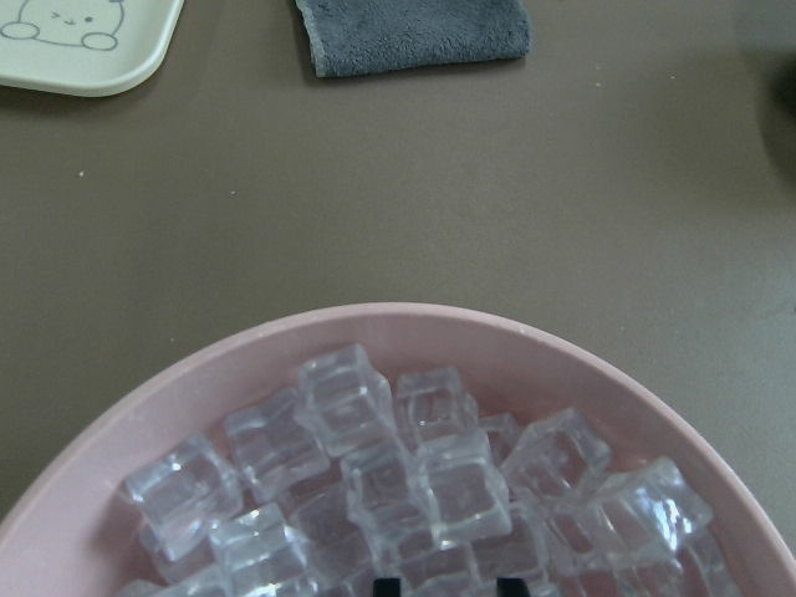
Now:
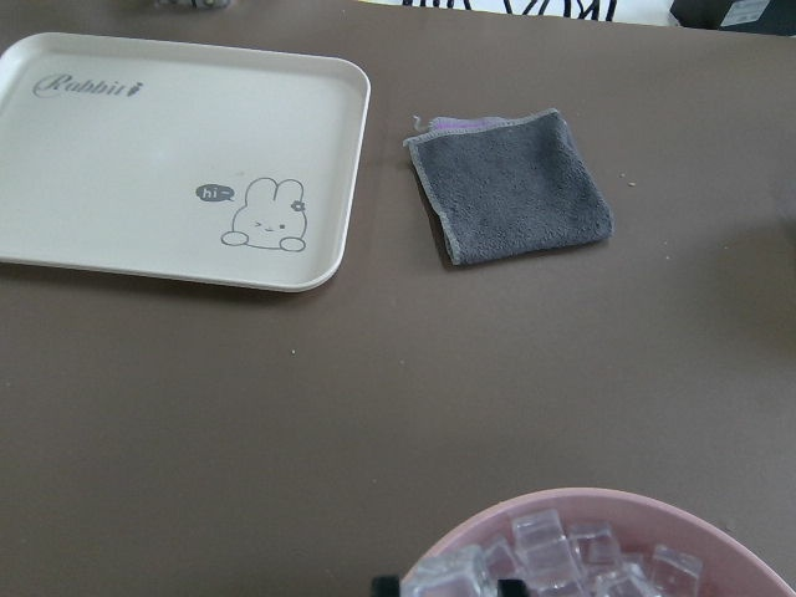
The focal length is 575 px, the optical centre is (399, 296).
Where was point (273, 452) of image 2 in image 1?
out of view
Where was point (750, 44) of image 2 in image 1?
out of view
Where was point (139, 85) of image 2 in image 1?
out of view
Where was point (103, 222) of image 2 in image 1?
out of view
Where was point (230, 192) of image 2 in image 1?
out of view
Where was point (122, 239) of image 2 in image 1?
out of view
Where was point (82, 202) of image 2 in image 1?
out of view
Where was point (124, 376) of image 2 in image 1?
out of view
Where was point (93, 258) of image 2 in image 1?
out of view
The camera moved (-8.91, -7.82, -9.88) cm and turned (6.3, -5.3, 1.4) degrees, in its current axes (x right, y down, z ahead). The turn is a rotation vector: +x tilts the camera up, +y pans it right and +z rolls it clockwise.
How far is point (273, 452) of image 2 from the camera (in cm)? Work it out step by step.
In image 1: out of view, so can't triangulate
Depth ≈ 36.4 cm
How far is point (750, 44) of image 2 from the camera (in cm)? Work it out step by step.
In image 1: out of view, so can't triangulate
Depth ≈ 55.1 cm
